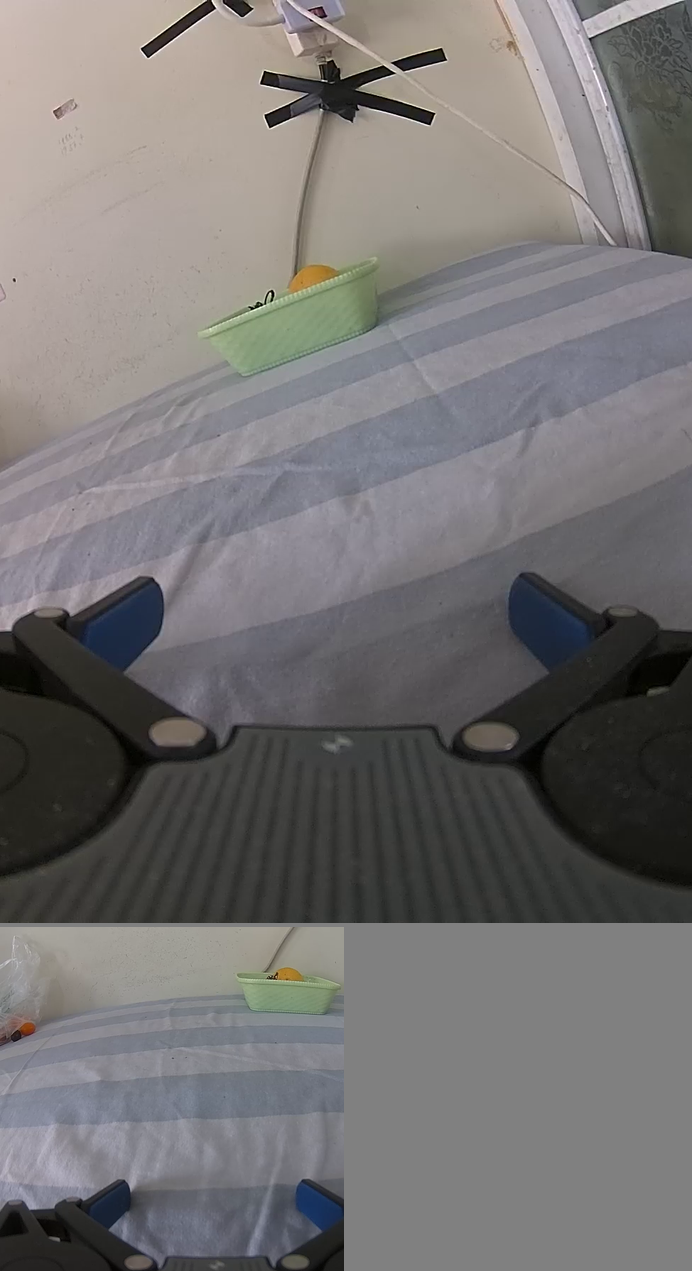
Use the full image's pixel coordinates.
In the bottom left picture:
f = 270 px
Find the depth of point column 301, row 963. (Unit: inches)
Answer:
Approx. 19.3 inches
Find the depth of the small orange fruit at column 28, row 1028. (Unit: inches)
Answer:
Approx. 19.5 inches
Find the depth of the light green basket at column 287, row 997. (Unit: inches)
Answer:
Approx. 14.3 inches
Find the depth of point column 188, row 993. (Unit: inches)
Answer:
Approx. 22.1 inches
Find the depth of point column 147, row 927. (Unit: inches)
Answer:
Approx. 18.7 inches
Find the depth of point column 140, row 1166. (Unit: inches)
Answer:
Approx. 6.7 inches
